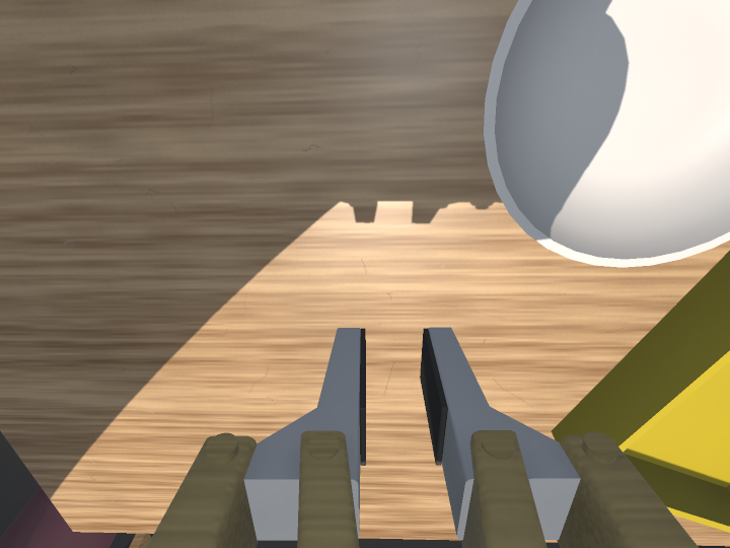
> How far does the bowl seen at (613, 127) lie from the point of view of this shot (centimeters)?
About 12.4 cm.
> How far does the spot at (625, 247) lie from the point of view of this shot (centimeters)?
About 12.9 cm.
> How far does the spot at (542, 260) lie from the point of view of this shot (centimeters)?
About 15.2 cm.
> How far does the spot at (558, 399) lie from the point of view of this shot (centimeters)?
About 18.9 cm.
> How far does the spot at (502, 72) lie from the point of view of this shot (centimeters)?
About 10.1 cm.
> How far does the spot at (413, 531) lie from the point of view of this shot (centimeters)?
About 25.0 cm.
